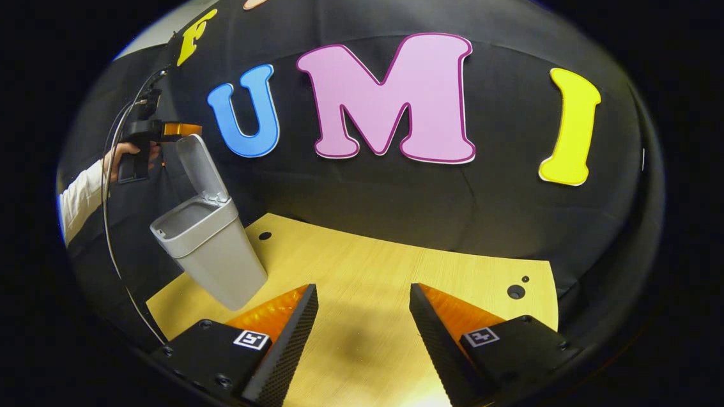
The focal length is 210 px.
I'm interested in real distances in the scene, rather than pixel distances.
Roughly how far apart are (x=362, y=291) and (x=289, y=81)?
23.84 inches

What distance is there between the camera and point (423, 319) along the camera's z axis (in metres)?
0.102

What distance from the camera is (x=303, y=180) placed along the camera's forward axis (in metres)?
0.595

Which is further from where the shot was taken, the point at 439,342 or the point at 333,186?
the point at 333,186

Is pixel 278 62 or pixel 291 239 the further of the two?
pixel 291 239

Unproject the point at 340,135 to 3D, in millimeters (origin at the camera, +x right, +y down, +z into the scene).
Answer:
(-46, -171, 431)

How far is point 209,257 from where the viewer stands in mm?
333

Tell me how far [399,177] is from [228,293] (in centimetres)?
52.5

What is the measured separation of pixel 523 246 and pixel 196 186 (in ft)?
3.082

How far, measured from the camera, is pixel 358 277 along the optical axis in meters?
0.509

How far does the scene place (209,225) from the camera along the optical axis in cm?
33.7

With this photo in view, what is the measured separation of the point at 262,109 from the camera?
0.459m

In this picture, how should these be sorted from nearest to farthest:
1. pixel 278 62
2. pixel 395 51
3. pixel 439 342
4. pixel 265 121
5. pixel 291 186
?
pixel 439 342 < pixel 395 51 < pixel 278 62 < pixel 265 121 < pixel 291 186

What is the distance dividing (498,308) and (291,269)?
57.5cm

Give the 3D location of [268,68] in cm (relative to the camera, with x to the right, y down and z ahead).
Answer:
(-23.3, -38.9, 37.0)

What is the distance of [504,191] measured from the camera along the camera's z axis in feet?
1.159

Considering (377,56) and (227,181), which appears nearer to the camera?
(377,56)

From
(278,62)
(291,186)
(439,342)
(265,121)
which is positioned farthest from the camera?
(291,186)

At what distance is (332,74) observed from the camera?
340 millimetres

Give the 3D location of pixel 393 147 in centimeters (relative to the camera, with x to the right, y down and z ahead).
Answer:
(6.4, -12.9, 39.8)

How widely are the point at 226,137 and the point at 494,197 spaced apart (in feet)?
2.724

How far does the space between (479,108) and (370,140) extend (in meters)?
0.230

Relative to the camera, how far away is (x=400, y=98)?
0.325 m
